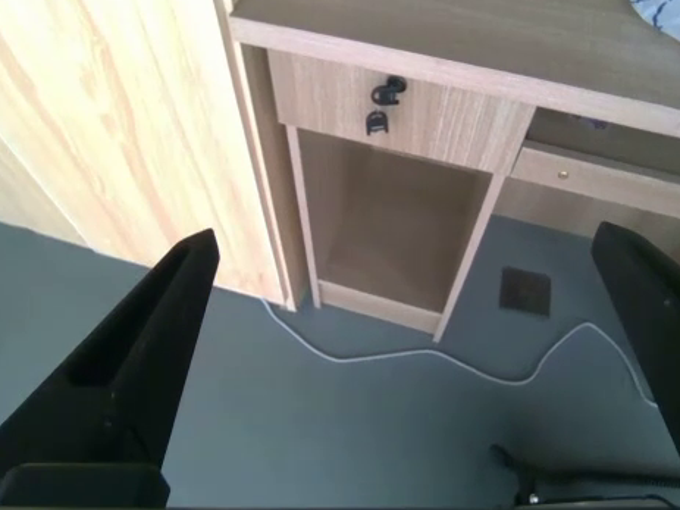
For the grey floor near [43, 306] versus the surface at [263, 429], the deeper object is the grey floor near [43, 306].
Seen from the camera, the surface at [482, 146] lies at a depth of 22.2 in.
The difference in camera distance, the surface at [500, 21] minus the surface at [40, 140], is -12.0 in.
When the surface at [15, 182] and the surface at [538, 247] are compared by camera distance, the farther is the surface at [538, 247].
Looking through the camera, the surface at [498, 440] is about 38.9 in away.
